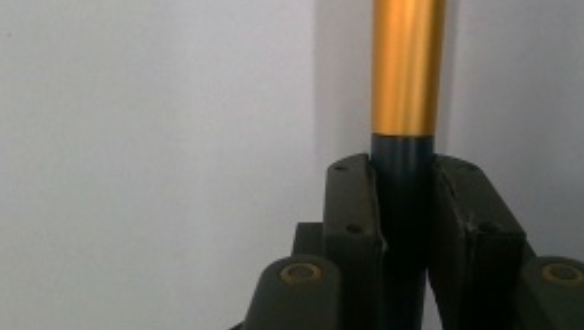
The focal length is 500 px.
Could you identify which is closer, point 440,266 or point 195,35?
point 440,266

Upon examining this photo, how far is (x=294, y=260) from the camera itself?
0.251ft

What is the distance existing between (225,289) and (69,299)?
43 mm

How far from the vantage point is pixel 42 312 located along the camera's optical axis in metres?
0.14

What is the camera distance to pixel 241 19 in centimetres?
11.8

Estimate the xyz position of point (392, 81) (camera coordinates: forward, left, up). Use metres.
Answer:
(0.089, -0.018, 0.015)

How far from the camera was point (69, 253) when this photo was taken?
5.35 inches

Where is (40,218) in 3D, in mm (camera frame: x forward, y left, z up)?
(136, 65, -14)

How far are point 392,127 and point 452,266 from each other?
0.03 m

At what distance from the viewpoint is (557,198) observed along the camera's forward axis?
113mm

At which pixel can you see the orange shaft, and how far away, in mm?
[411,28], 85 mm

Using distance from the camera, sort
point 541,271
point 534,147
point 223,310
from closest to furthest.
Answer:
1. point 541,271
2. point 534,147
3. point 223,310

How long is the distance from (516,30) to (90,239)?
0.12m

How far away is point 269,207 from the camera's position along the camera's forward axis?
0.410 ft

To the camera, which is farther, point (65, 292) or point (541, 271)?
point (65, 292)

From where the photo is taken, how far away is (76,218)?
134mm

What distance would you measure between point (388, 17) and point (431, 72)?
12 millimetres

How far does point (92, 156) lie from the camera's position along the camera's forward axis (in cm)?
13.0
